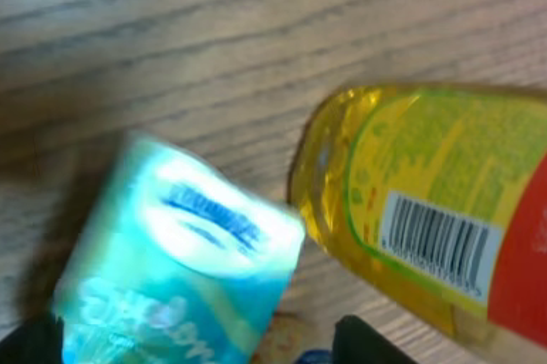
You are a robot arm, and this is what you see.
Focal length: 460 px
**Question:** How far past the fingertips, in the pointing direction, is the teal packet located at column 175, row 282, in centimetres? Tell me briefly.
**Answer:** Approx. 2.3 centimetres.

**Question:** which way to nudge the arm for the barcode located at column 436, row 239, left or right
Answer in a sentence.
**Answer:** That's right.

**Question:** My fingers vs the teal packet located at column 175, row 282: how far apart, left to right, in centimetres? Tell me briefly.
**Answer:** Best guess: 0.9 centimetres left.

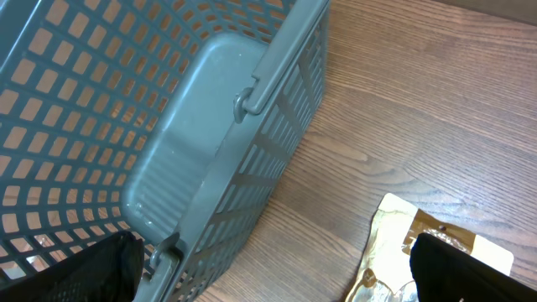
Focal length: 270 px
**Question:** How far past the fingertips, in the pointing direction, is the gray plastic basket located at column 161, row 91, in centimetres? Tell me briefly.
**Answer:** Approx. 36.3 centimetres.

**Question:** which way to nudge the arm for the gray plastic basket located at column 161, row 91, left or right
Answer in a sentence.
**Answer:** That's left.

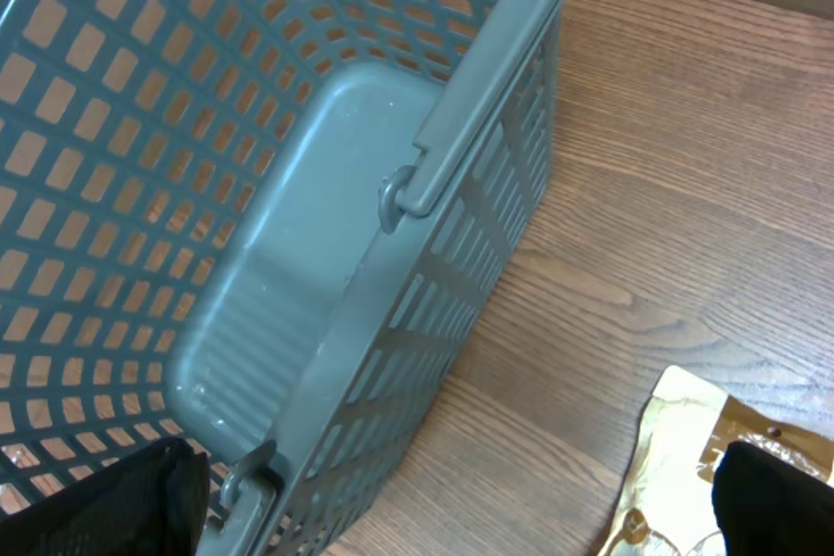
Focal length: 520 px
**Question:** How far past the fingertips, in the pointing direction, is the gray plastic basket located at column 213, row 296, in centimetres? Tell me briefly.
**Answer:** Approx. 34.6 centimetres.

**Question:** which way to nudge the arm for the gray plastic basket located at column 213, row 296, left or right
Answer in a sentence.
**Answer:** That's left.

